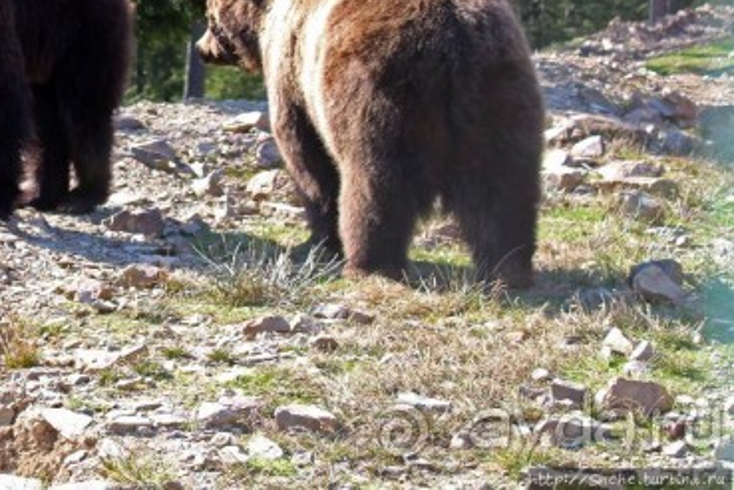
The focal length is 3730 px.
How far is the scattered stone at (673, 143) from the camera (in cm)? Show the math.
Edges: (647, 137), (699, 144)
True span ≈ 36.0 cm
Apparent span = sqrt((699 - 647)^2 + (144 - 137)^2) = 52 px
Depth = focal length * true span / apparent span = 3730 * 36.0 / 52 = 2582.3 cm
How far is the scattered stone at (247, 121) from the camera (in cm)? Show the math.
Edges: (221, 125), (268, 121)
True span ≈ 32.6 cm
Apparent span = sqrt((268 - 221)^2 + (125 - 121)^2) = 47 px
Depth = focal length * true span / apparent span = 3730 * 32.6 / 47 = 2587.2 cm
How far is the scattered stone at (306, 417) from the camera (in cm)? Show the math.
Edges: (272, 415), (338, 421)
True span ≈ 22.3 cm
Apparent span = sqrt((338 - 272)^2 + (421 - 415)^2) = 66 px
Depth = focal length * true span / apparent span = 3730 * 22.3 / 66 = 1260.3 cm
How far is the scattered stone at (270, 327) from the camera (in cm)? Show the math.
Edges: (242, 329), (291, 324)
True span ≈ 19.8 cm
Apparent span = sqrt((291 - 242)^2 + (329 - 324)^2) = 49 px
Depth = focal length * true span / apparent span = 3730 * 19.8 / 49 = 1507.2 cm
